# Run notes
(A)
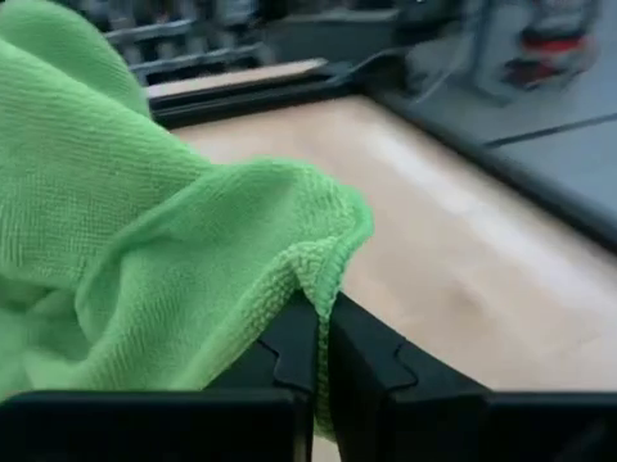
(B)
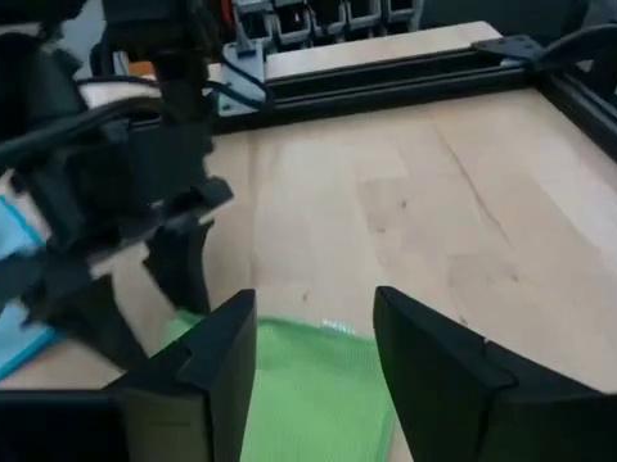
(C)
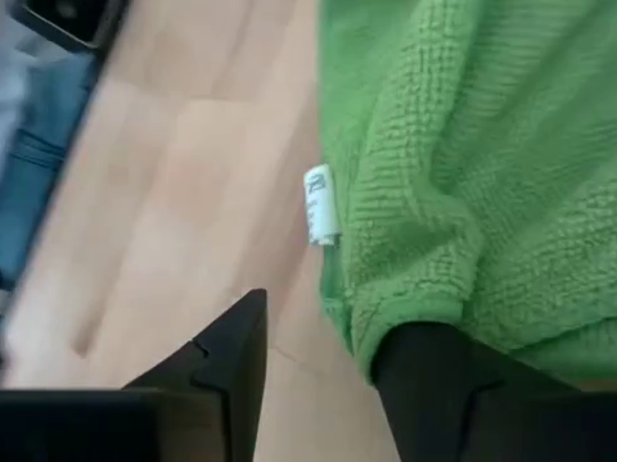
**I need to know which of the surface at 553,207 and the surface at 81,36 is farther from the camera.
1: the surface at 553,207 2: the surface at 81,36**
2: the surface at 81,36

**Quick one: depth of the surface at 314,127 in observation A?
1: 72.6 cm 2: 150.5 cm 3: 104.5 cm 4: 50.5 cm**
4: 50.5 cm

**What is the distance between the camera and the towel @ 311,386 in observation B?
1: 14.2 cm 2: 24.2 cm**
2: 24.2 cm

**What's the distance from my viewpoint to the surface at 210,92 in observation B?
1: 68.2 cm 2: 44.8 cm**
2: 44.8 cm

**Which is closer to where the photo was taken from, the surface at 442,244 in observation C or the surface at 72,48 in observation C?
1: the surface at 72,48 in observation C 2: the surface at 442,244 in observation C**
2: the surface at 442,244 in observation C

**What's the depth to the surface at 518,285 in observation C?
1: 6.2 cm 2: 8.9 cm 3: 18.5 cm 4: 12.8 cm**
2: 8.9 cm

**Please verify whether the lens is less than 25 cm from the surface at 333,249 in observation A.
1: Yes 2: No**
1: Yes

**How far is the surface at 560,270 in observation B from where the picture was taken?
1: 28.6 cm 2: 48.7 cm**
1: 28.6 cm

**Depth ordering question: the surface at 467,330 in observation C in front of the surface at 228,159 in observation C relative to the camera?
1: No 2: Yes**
2: Yes

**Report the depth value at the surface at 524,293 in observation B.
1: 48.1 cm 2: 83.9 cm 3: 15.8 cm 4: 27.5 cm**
4: 27.5 cm

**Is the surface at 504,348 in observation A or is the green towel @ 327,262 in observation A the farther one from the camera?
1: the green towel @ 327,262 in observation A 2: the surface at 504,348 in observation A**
2: the surface at 504,348 in observation A

